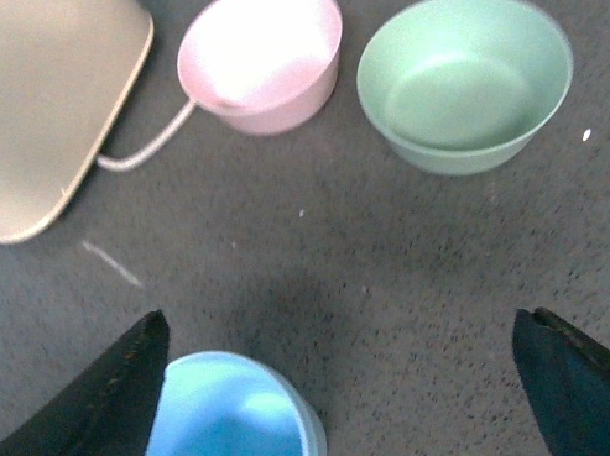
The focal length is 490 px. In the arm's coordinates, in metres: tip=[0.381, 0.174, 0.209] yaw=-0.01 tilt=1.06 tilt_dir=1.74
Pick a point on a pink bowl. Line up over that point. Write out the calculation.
Pink bowl: pixel (259, 51)
Going straight down, the gripper lands at: (403, 420)
Gap right in the image ≈ -0.082 m
Gap up in the image ≈ 0.265 m
Image right, in the arm's axes = (cos(yaw), sin(yaw)) = (cos(-0.01), sin(-0.01)) = (1.000, -0.010)
Image up, in the arm's axes = (-sin(yaw), cos(yaw)) = (0.010, 1.000)
Move = gap right × image right + gap up × image up = -0.082 × (1.000, -0.010) + 0.265 × (0.010, 1.000) = (-0.079, 0.266) m
Target = tip + move = (0.381, 0.174) + (-0.079, 0.266) = (0.302, 0.440) m
Length of the move = √((-0.079)² + 0.266²) = 0.277 m
Lined up already (within 0.02 m)? 0.277 ≥ 0.02, so no
